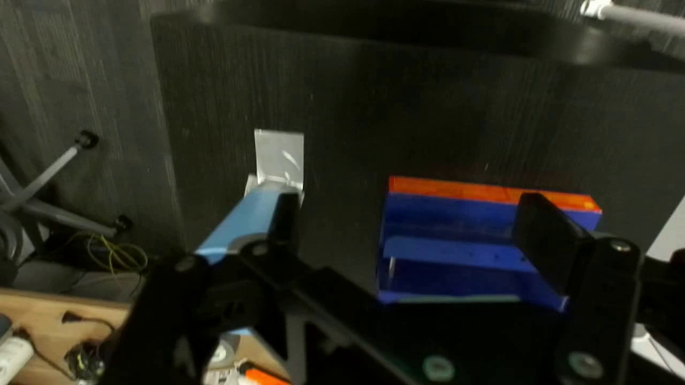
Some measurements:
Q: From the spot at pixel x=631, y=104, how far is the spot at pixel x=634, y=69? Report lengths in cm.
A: 2.7 cm
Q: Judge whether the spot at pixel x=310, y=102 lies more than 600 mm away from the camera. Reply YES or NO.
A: NO
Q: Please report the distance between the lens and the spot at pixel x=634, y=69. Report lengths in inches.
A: 12.1 in
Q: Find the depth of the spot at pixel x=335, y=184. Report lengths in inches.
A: 14.6 in
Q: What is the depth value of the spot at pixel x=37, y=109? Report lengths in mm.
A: 1345 mm
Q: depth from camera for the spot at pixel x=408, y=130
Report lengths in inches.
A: 13.3 in
